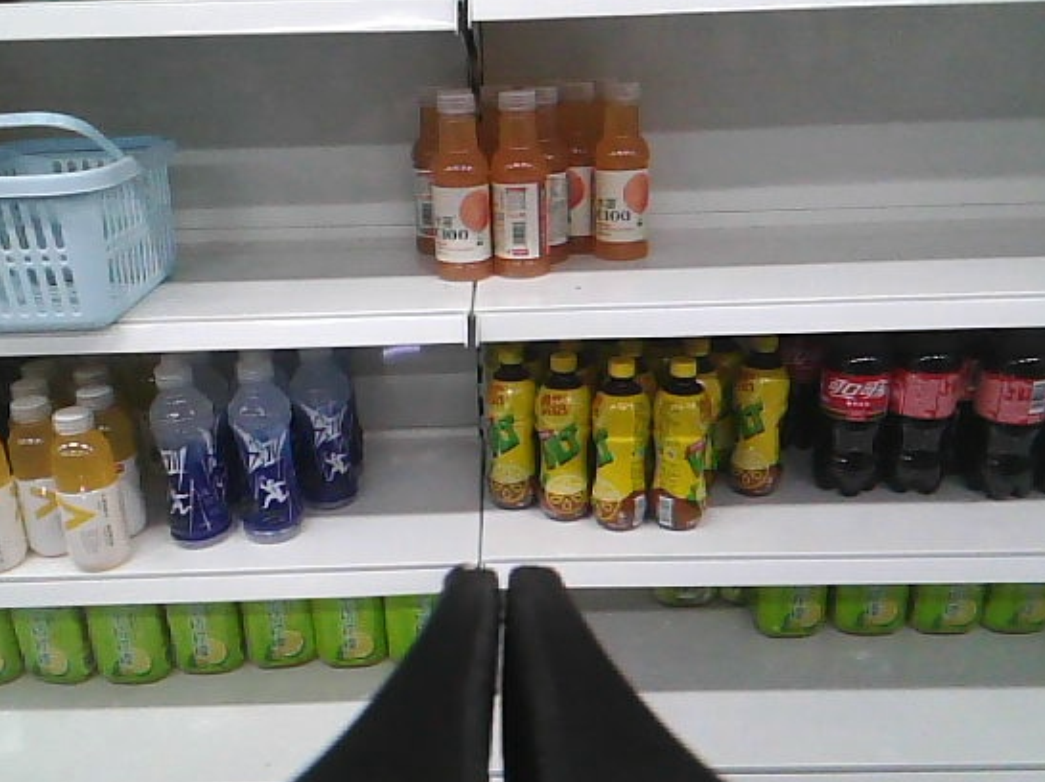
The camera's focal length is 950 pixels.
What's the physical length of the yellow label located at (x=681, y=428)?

12.5 cm

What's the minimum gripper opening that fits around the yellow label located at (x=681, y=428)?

5.6 cm

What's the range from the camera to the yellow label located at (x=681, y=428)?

106.9 cm

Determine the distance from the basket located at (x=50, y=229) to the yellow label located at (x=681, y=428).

67.4 cm

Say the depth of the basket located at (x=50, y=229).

88.4 cm

